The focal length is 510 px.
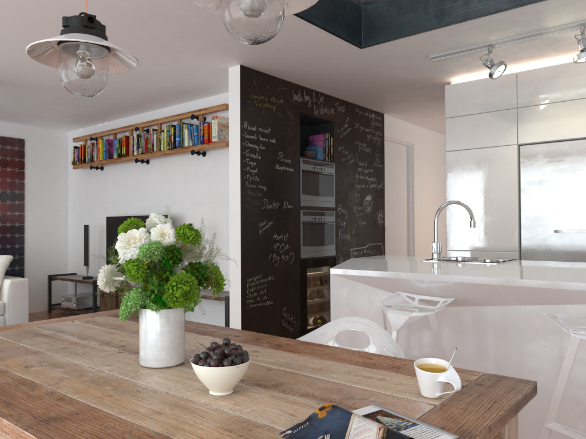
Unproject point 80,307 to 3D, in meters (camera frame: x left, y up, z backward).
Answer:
(2.67, -1.10, -6.38)

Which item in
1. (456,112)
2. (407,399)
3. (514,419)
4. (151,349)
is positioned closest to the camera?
(407,399)

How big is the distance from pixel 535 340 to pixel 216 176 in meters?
3.56

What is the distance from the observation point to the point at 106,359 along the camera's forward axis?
154cm

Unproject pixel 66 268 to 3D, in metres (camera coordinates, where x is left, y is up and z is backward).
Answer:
(3.20, -0.70, -7.18)

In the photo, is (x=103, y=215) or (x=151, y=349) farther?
(x=103, y=215)

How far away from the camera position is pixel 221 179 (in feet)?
17.1

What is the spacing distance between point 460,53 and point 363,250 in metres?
2.50

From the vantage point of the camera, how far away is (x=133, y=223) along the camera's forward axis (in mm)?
1511

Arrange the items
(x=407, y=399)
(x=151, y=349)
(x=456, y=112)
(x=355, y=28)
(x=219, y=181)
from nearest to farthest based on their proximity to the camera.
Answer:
(x=407, y=399) < (x=151, y=349) < (x=355, y=28) < (x=456, y=112) < (x=219, y=181)

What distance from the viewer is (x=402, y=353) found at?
6.93ft

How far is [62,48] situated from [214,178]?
353cm

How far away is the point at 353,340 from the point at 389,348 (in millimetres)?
958

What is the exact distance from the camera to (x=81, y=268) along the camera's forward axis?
6967 mm

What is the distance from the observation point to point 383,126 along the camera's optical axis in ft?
20.2

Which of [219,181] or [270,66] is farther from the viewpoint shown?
[219,181]

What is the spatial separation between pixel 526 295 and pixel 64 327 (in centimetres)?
212

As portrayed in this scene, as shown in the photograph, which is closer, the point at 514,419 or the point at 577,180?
the point at 514,419

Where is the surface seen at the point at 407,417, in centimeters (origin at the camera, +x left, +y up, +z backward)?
(-24, -41, -105)

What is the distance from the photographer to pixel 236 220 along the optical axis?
4298 millimetres

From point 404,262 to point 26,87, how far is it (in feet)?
13.1

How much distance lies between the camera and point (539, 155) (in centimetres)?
421

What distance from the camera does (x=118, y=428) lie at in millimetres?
1010
